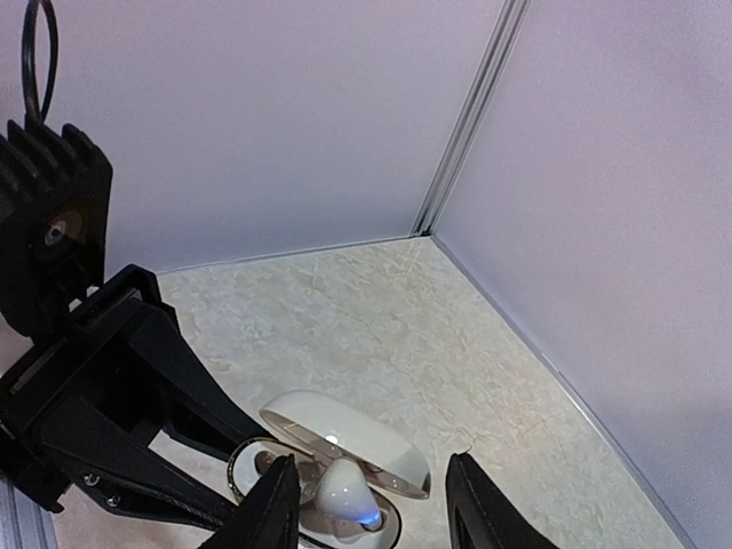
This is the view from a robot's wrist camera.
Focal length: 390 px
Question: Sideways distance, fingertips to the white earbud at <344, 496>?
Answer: 0.7 cm left

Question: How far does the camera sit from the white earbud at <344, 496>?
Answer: 8.2 cm

